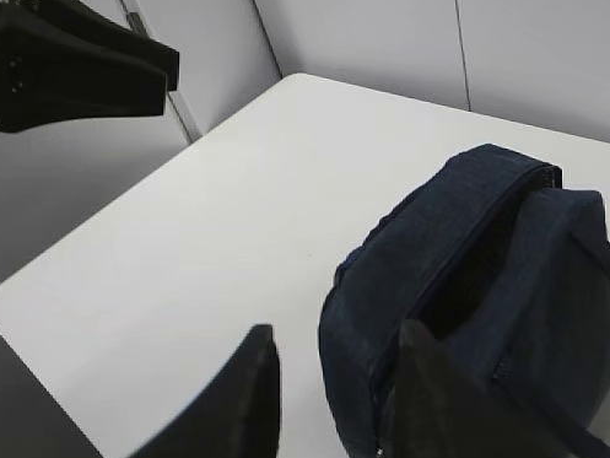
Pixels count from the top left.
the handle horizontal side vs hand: right
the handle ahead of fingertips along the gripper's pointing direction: 0.142 meters
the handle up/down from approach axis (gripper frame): down 0.161 meters
